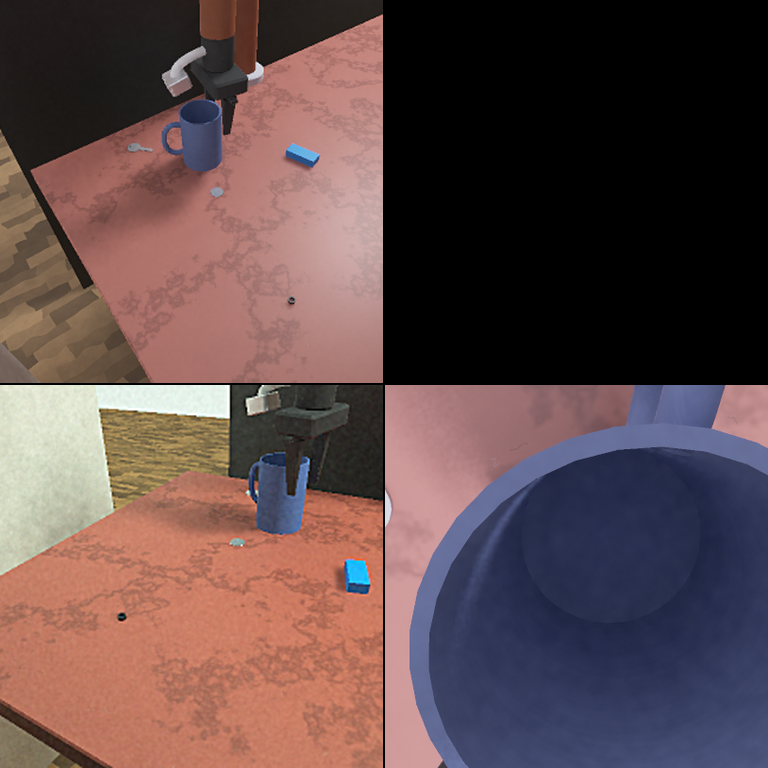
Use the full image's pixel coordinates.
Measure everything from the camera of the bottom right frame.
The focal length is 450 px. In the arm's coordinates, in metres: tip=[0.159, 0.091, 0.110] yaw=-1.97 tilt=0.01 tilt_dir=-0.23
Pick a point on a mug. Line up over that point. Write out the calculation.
Mug: at (650, 614)
Where the gripper would land: (608, 622)
Gap right in the image ≈ 0.016 m
Gap up in the image ≈ 0.006 m
Image right, in the arm's axes = (cos(yaw), sin(yaw)) = (cos(-1.97), sin(-1.97)) = (-0.389, -0.921)
Image up, in the arm's axes = (-sin(yaw), cos(yaw)) = (0.921, -0.389)
Move = gap right × image right + gap up × image up = 0.016 × (-0.389, -0.921) + 0.006 × (0.921, -0.389) = (-0.001, -0.017) m
New position = tip + move = (0.159, 0.091) + (-0.001, -0.017) = (0.158, 0.074) m
Distance to move = √((-0.001)² + (-0.017)²) = 0.017 m
Lined up before moving (within 0.02 m)? 0.017 < 0.02, so yes
